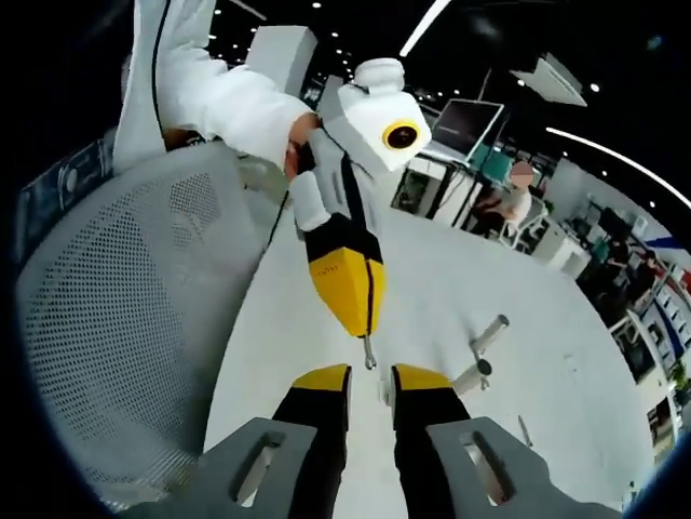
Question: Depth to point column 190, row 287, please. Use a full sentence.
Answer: From where the picture was taken, point column 190, row 287 is about 196 millimeters away.

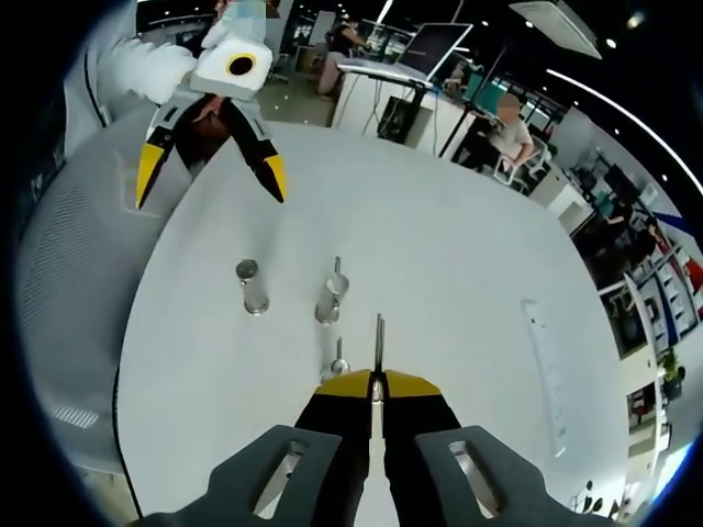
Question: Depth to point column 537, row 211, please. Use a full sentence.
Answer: From where the picture was taken, point column 537, row 211 is about 656 millimeters away.

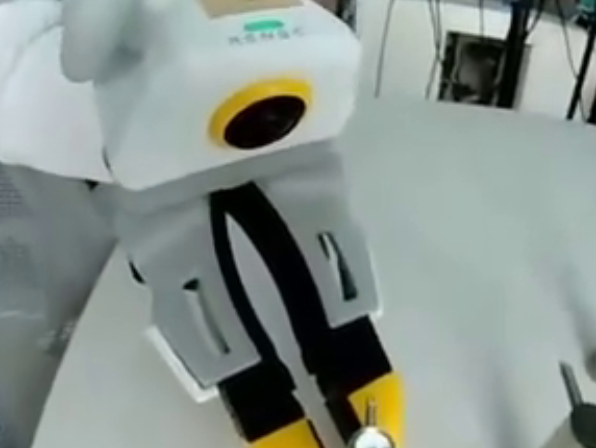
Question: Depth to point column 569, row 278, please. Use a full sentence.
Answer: From where the picture was taken, point column 569, row 278 is about 254 millimeters away.

